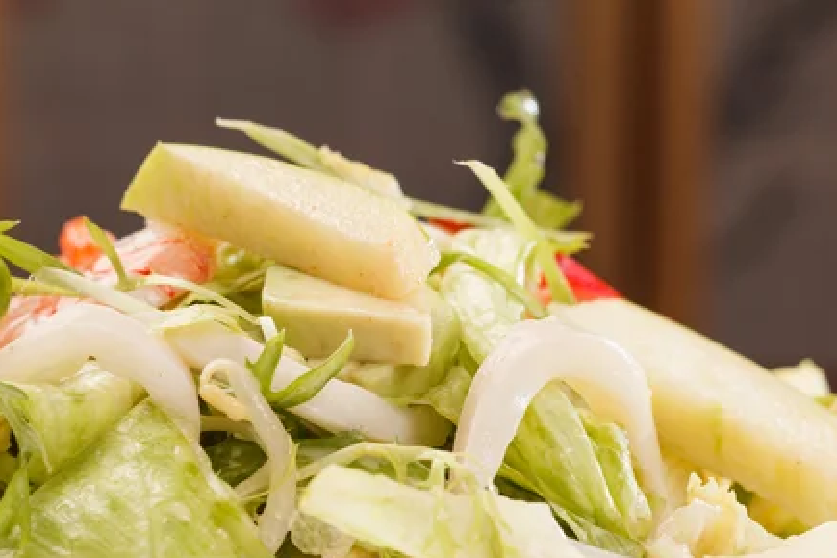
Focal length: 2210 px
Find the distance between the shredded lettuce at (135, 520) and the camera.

approximately 340 mm

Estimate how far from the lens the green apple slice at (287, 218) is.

approximately 375 mm

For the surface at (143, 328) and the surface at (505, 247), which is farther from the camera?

the surface at (505, 247)

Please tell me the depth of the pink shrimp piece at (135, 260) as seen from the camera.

approximately 395 mm

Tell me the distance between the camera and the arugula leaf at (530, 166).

approximately 473 mm

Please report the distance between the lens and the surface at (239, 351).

approximately 361 mm

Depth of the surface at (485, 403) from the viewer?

approximately 357 mm

